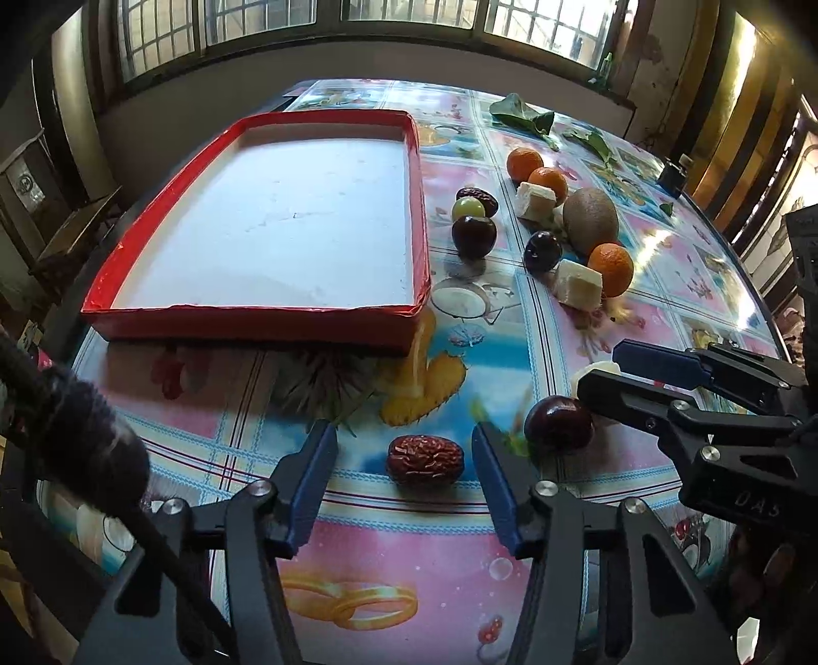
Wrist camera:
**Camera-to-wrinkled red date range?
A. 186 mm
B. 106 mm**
B

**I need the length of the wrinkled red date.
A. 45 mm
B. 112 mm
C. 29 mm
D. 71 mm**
C

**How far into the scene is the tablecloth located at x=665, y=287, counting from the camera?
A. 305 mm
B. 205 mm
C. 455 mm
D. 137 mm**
B

